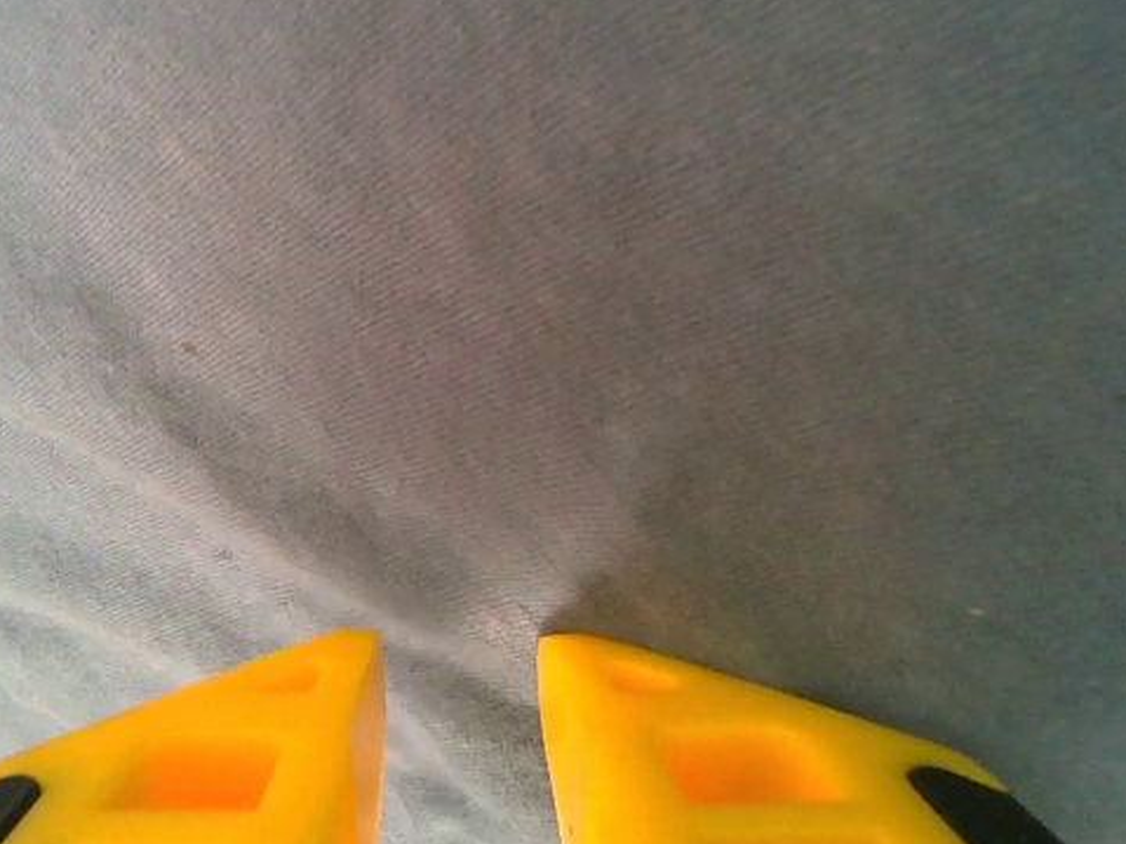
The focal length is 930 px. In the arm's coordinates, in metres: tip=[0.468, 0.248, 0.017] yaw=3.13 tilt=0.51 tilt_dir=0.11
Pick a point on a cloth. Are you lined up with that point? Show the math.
Cloth: pixel (466, 208)
Where the gripper would land: (482, 652)
Gap right in the image ≈ -0.001 m
Gap up in the image ≈ 0.050 m
Image right, in the arm's axes = (cos(yaw), sin(yaw)) = (cos(3.13), sin(3.13)) = (-1.000, 0.012)
Image up, in the arm's axes = (-sin(yaw), cos(yaw)) = (-0.012, -1.000)
Move = gap right × image right + gap up × image up = -0.001 × (-1.000, 0.012) + 0.050 × (-0.012, -1.000) = (0.000, -0.050) m
Target = tip + move = (0.468, 0.248) + (0.000, -0.050) = (0.468, 0.198) m
Length of the move = √(0.000² + (-0.050)²) = 0.050 m
Lined up (within 0.02 m)? 0.050 ≥ 0.02, so no
